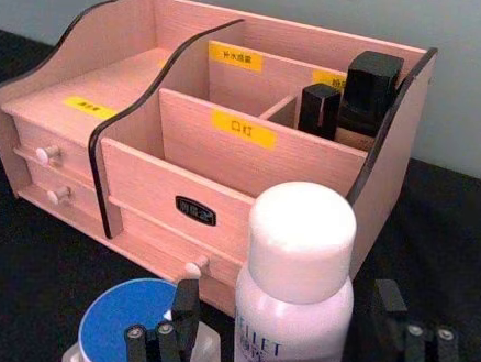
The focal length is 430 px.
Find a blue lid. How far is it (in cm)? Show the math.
Pixel: (135, 302)
Opposite edges: (92, 361), (150, 278)
Size in pixels = √((150 - 92)² + (361 - 278)²) = 101 px
Physical size ≈ 4.9 cm
Depth = focal length · physical size / size in pixels = 430 · 4.9 / 101 = 20.9 cm
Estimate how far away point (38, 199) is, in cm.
35.3
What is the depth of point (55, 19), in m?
0.66
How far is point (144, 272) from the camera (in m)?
0.30
